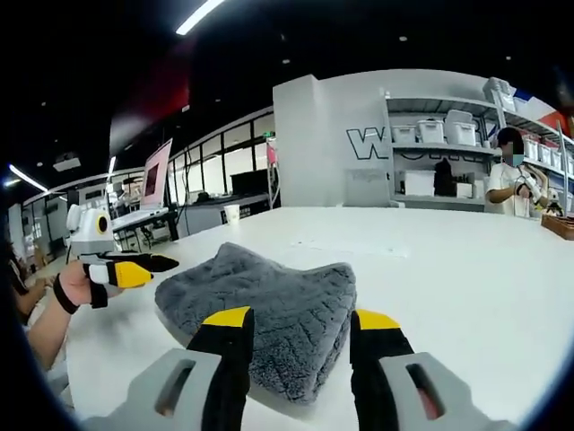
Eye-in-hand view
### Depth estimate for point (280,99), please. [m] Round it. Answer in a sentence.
Point (280,99) sits about 2.4 m away.

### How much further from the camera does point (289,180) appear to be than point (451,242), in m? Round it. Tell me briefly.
Roughly 2.1 m farther from the camera.

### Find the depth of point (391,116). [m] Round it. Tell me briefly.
1.6 m from the camera.

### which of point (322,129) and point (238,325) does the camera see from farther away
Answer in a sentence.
That's point (322,129).

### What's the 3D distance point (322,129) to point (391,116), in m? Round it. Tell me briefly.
About 0.9 m apart.

